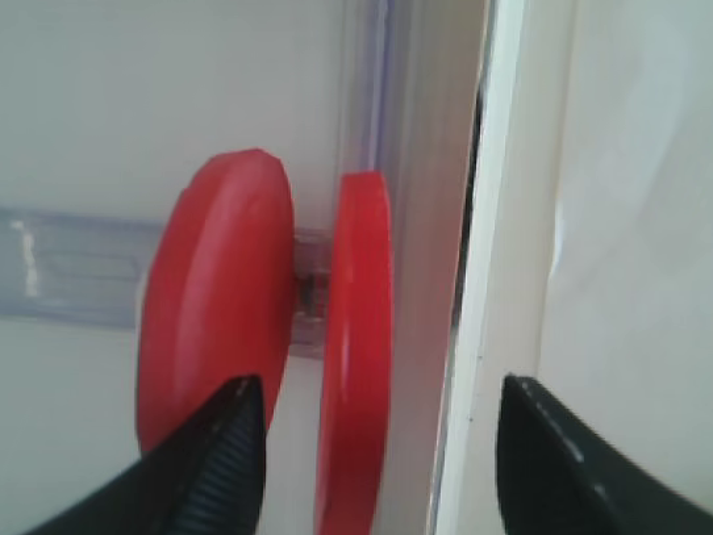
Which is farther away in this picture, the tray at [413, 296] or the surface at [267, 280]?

Probably the tray at [413, 296].

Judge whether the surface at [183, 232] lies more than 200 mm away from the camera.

no

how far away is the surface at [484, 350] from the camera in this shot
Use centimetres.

Close to 19 cm.

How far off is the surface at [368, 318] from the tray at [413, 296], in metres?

Around 0.08 m, point to point.

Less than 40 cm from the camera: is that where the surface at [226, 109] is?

yes

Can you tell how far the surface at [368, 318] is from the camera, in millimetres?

Roughly 107 mm.

